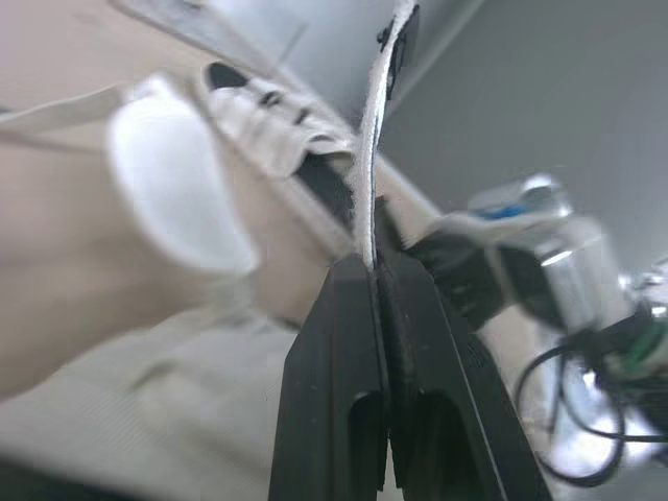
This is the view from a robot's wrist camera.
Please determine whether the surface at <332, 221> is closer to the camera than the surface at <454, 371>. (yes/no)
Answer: no
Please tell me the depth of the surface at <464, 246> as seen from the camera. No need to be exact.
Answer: 215 millimetres
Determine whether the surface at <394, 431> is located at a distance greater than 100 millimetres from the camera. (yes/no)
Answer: no
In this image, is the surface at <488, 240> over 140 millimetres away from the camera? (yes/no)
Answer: yes
